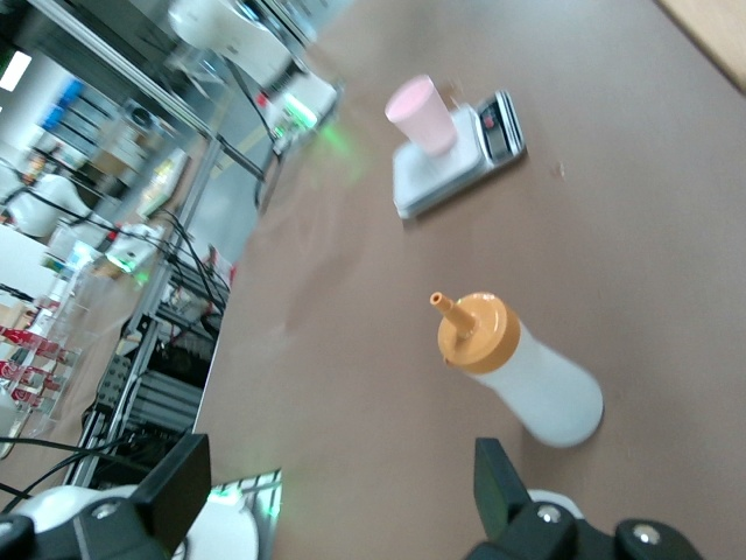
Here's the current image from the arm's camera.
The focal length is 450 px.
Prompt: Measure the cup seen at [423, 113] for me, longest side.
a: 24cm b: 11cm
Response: b

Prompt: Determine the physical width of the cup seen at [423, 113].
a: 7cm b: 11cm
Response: a

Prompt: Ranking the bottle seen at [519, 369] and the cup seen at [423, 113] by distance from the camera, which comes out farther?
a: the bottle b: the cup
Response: b

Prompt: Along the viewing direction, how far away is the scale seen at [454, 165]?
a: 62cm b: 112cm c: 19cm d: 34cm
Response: a

